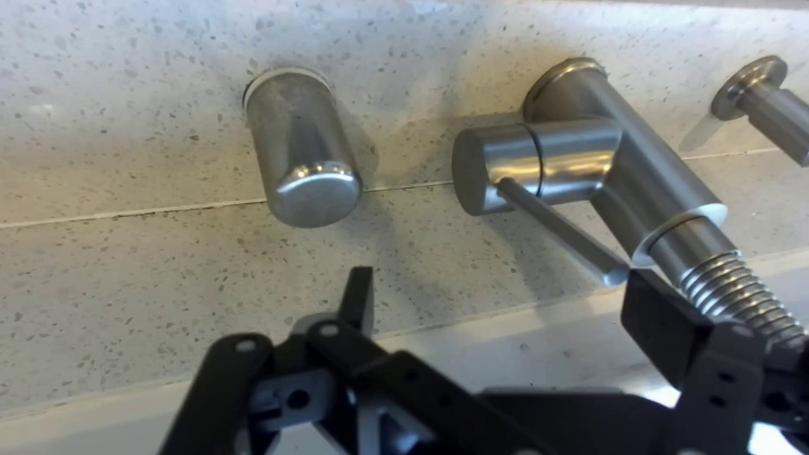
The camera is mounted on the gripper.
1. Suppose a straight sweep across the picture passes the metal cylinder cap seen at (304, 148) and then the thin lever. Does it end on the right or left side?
Right.
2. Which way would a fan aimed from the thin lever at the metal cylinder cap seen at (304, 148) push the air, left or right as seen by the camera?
Left.
